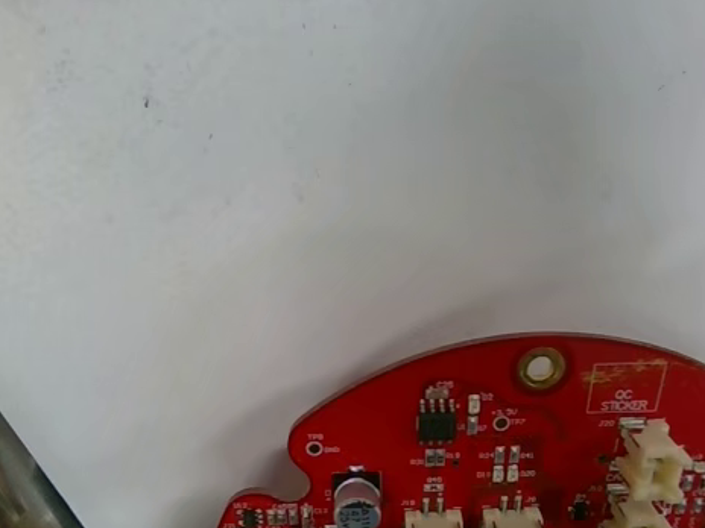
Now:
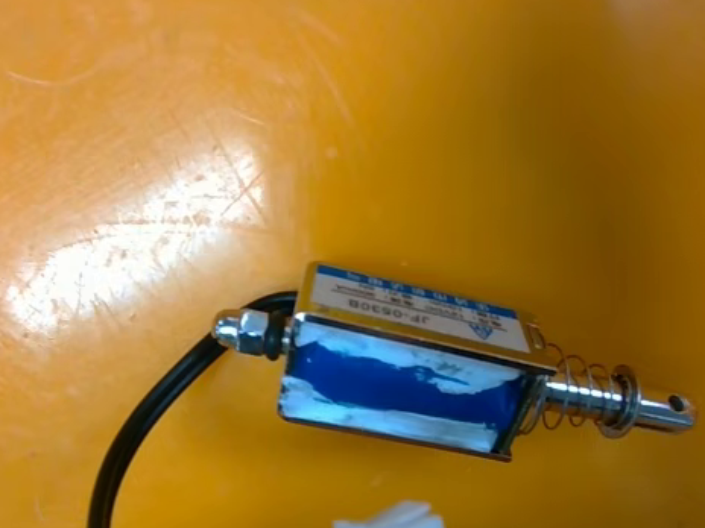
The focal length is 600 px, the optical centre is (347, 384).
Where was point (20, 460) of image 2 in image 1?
out of view
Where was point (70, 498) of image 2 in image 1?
out of view
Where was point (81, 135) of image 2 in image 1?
out of view
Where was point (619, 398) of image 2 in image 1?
out of view
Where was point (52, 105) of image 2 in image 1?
out of view
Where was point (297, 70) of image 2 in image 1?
out of view
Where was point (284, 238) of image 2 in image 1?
out of view
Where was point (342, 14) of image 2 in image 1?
out of view
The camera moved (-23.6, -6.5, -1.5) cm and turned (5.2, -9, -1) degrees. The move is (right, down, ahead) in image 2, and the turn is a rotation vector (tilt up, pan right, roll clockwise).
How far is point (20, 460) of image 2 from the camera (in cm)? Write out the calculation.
In image 1: out of view, so can't triangulate
Depth ≈ 8.8 cm
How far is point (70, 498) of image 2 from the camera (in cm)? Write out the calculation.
In image 1: out of view, so can't triangulate
Depth ≈ 9.0 cm
